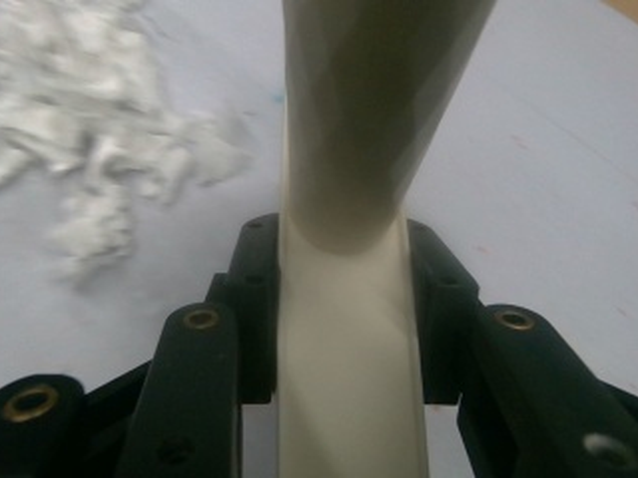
hey which is further back, the spot at pixel (104, 287) or the spot at pixel (24, 94)
spot at pixel (24, 94)

Checking: how far is the spot at pixel (24, 26) from the spot at pixel (569, 194), in centimeters? Number only.
31.3

What's the range from the camera to the scraps at (90, 170), in centimeters? Number only.
19.7

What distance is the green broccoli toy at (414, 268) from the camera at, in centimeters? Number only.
not in this picture

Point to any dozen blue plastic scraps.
dozen blue plastic scraps not visible

